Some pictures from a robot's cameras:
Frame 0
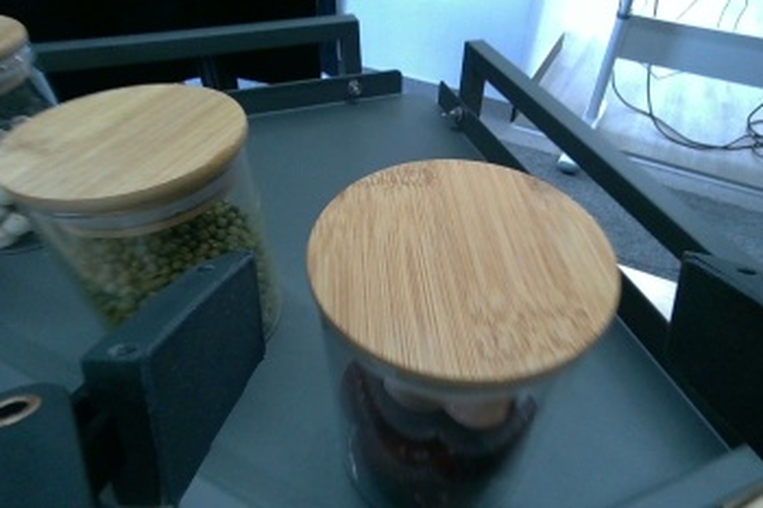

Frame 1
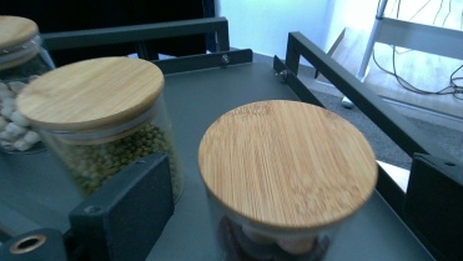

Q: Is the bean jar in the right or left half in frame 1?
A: Left
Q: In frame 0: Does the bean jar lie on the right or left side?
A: Left
